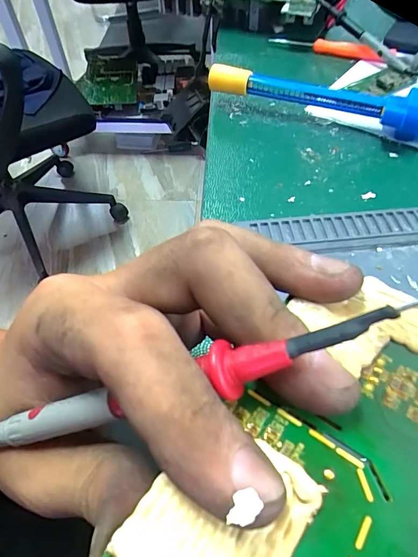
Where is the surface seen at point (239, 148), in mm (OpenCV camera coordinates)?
(23, -98, 281)

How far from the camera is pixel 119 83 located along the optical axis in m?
1.54

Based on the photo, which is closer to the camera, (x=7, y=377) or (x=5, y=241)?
(x=7, y=377)

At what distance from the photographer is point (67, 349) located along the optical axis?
84 mm

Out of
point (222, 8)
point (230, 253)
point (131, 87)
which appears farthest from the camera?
point (131, 87)

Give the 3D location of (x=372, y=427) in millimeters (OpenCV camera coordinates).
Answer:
(36, 33, 83)

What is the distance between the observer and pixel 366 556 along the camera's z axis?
0.07 m

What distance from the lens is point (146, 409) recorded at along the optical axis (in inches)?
2.76

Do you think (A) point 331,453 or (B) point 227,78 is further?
(B) point 227,78

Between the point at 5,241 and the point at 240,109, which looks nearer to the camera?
the point at 240,109

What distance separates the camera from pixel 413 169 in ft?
0.85

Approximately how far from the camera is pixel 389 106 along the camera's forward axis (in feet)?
0.87

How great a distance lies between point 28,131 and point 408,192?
914mm

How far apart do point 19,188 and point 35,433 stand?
1.32 m

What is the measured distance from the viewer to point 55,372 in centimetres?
10.5

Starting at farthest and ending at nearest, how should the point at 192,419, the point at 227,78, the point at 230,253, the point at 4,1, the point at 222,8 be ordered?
the point at 4,1, the point at 222,8, the point at 227,78, the point at 230,253, the point at 192,419

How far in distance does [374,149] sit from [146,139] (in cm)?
142.6

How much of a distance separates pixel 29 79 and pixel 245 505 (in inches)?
44.71

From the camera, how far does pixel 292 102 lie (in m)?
0.30

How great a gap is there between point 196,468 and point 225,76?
1.012 ft

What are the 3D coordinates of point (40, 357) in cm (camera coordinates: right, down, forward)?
(-4.6, 2.1, 10.2)

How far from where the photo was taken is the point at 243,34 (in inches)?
17.59

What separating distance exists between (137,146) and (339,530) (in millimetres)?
1690
